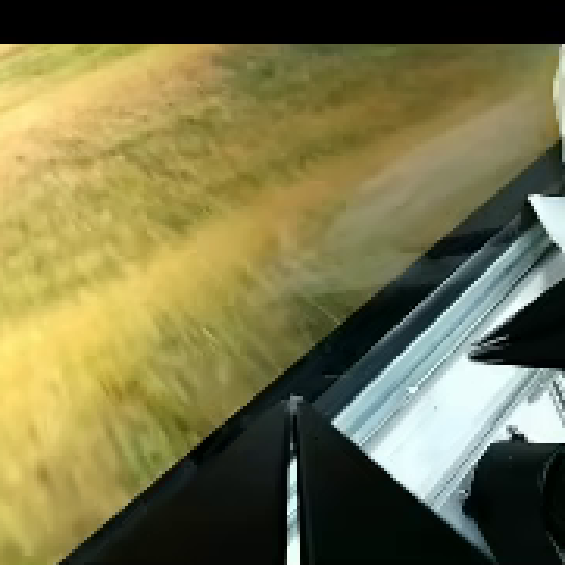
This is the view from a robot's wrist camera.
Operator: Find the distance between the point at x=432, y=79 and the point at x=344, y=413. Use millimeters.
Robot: It comes to 346 mm.
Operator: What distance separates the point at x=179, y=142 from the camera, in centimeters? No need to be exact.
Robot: The depth is 54 cm.
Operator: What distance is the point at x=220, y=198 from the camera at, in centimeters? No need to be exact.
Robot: About 55 cm.
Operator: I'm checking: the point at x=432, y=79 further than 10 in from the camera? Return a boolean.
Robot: true
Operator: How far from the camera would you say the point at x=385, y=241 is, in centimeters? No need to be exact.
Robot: The point at x=385, y=241 sits about 66 cm away.
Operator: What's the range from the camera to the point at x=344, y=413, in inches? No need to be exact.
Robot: Depth: 23 in.
